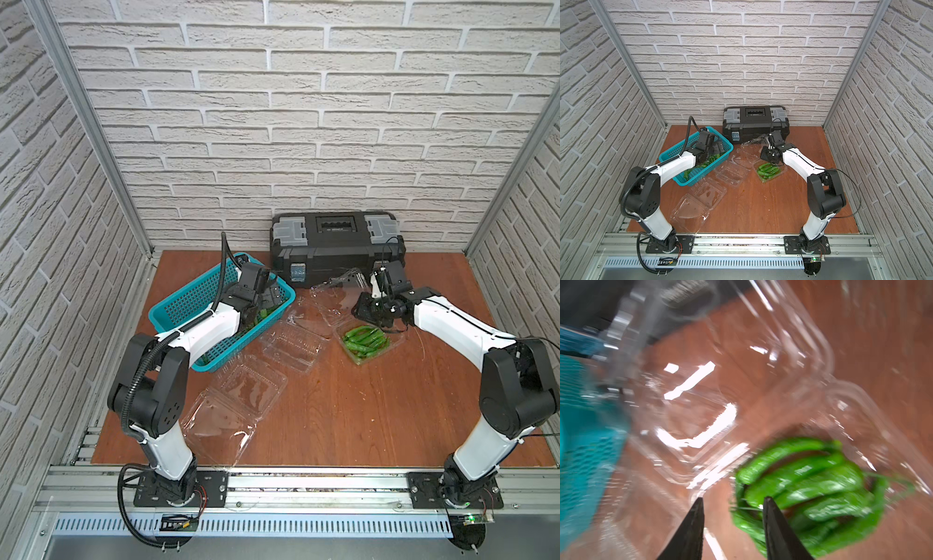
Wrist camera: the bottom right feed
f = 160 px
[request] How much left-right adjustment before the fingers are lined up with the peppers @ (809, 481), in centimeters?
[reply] My estimate is 6.8 cm to the right.
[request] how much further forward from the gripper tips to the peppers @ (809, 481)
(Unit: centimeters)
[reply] Around 4.8 cm to go.
